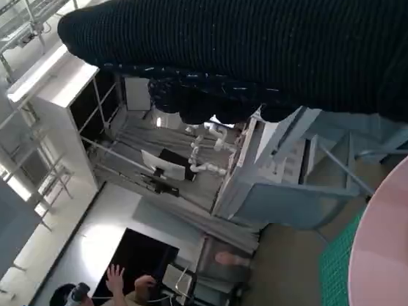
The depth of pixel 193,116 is 13.4 cm.
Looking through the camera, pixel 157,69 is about 8.2 cm away.
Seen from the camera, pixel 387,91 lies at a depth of 6.2 cm.
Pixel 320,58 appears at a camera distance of 6.6 cm.
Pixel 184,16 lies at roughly 7.3 cm from the camera.
